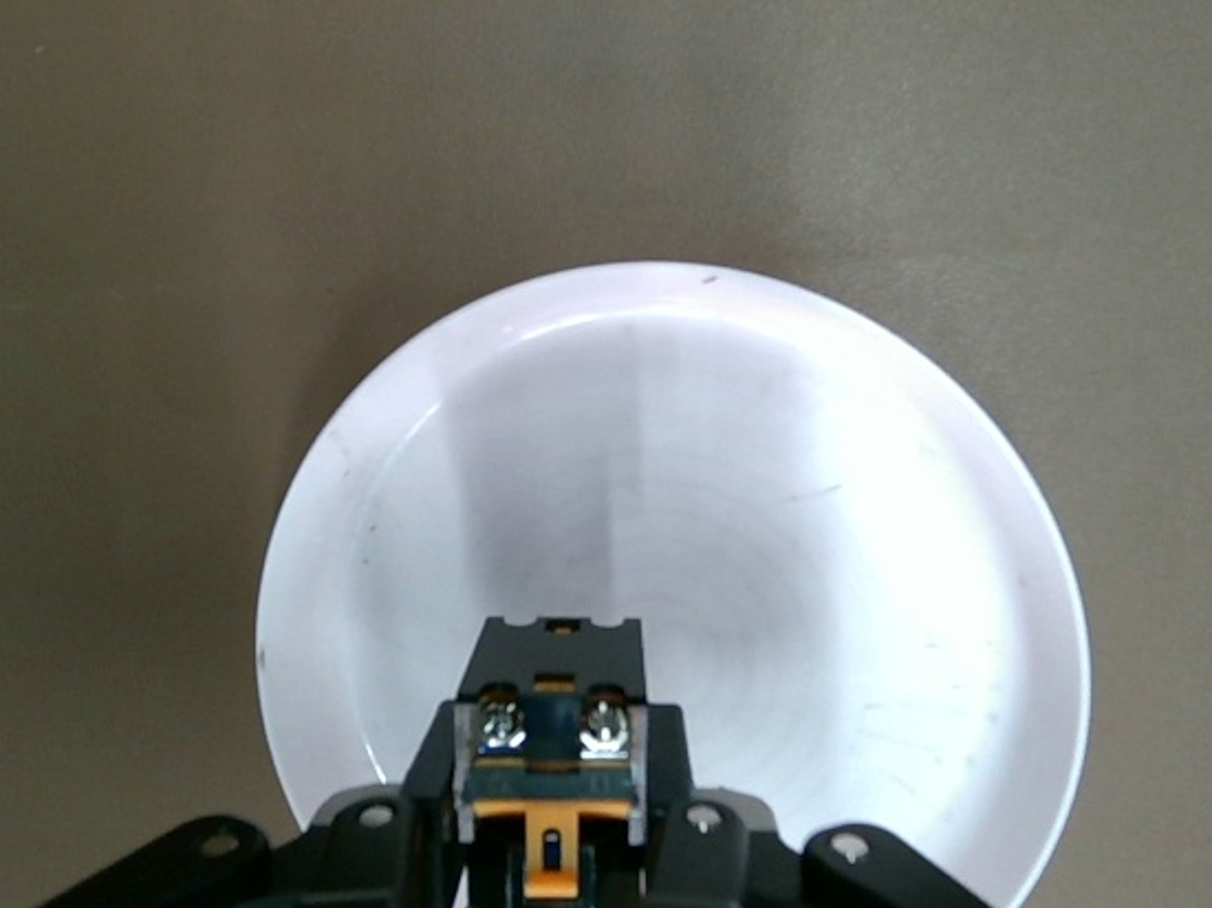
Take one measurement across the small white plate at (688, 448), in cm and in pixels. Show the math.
Actual span ~ 17.7 cm
Edges: (280, 514), (1082, 617)
Apparent span = sqrt((1082 - 280)**2 + (617 - 514)**2) = 809 px
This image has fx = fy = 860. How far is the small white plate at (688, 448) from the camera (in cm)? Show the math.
Depth = focal length * actual span / apparent span = 860 * 17.7 / 809 = 18.8 cm
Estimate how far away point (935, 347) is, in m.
0.19
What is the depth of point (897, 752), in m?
0.20
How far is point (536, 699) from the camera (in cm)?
12.8
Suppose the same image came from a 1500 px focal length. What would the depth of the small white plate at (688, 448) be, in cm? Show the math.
Depth = focal length * actual span / apparent span = 1500 * 17.7 / 809 = 32.8 cm
